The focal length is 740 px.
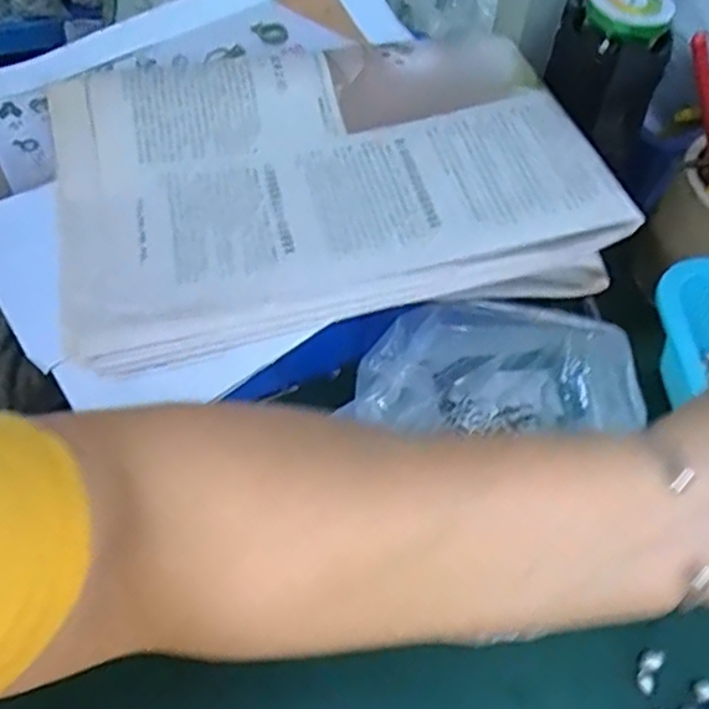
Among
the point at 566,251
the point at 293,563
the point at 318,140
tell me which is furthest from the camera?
the point at 318,140

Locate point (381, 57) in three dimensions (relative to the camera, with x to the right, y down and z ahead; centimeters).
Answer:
(1.7, -18.1, 45.4)

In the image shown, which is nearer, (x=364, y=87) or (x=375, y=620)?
(x=375, y=620)

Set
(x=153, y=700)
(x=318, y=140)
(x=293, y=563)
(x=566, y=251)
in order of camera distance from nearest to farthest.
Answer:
(x=293, y=563), (x=153, y=700), (x=566, y=251), (x=318, y=140)

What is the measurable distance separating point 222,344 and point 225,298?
0.03m

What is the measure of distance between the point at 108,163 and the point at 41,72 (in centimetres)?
9.9

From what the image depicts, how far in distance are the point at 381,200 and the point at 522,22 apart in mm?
172

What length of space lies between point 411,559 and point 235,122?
0.951 feet

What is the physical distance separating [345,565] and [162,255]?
208 millimetres

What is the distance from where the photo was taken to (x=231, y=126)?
0.42m

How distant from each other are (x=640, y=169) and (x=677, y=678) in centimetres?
34.0

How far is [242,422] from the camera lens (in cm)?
25.8

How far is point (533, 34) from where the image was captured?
18.41 inches

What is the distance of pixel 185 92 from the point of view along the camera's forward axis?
43.0cm

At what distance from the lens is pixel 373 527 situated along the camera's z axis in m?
0.23

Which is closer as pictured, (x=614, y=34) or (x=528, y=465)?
(x=528, y=465)

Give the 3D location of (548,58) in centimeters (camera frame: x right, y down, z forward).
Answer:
(12.4, -18.9, 47.5)

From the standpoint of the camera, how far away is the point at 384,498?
233 millimetres

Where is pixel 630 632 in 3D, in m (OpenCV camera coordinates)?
(0.142, 0.144, 0.380)

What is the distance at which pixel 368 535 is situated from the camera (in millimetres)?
228

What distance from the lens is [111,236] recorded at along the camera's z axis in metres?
0.38

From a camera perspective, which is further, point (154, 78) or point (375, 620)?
point (154, 78)

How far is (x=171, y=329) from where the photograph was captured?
349 millimetres
